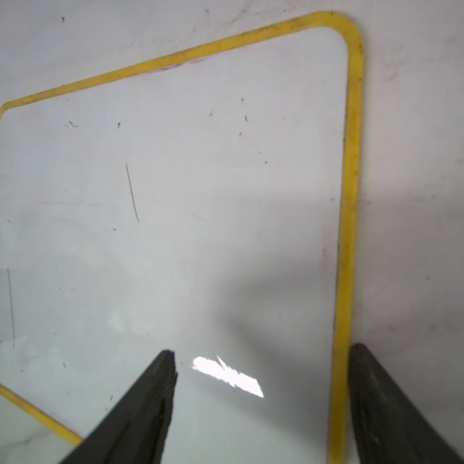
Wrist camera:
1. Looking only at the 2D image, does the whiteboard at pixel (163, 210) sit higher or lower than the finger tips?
higher
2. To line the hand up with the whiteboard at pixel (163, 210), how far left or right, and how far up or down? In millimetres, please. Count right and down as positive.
(-52, -30)
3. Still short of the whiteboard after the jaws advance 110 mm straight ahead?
no
